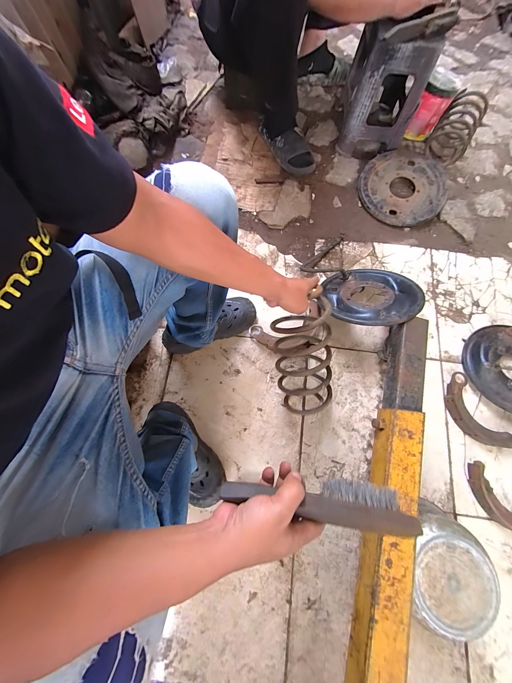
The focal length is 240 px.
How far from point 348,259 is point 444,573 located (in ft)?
2.70

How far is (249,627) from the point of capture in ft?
1.83

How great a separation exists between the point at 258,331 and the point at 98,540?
57.7 cm

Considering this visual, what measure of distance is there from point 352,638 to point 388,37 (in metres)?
1.41

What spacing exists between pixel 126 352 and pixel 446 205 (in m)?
1.11

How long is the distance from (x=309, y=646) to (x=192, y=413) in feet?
1.91

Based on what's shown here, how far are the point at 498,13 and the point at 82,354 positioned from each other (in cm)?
226.8

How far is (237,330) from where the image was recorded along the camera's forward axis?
0.73m

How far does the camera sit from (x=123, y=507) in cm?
29.0

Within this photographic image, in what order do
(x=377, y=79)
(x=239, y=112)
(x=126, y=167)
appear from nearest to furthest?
1. (x=126, y=167)
2. (x=377, y=79)
3. (x=239, y=112)

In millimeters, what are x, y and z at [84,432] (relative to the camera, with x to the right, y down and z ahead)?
(-223, 118, 317)

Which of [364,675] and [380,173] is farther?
[380,173]

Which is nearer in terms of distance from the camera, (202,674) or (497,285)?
(202,674)

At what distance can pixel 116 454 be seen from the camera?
0.32 metres

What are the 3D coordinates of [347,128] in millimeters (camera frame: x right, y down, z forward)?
(331, -773, 881)

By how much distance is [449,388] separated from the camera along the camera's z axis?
0.69 metres

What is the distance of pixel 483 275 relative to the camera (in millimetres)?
814

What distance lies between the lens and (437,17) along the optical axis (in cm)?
66.1

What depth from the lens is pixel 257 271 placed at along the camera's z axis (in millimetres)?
375

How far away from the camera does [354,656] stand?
0.45 meters

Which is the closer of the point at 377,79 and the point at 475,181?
the point at 377,79

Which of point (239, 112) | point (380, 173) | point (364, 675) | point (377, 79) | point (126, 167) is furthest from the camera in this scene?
point (239, 112)

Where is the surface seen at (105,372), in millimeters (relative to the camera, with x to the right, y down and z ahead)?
(-217, 45, 351)
